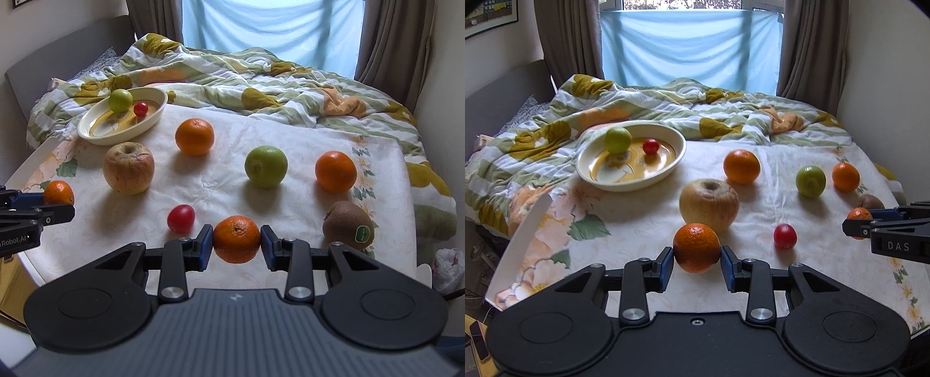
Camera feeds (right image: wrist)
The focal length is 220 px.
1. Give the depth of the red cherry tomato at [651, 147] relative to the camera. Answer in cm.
36.6 cm.
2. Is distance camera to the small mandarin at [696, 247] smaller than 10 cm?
No.
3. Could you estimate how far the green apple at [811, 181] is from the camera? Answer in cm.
29.5 cm.
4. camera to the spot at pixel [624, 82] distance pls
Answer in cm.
140.0 cm.
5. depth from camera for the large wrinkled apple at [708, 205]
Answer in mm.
230 mm.
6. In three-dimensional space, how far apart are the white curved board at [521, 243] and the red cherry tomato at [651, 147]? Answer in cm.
26.7 cm.
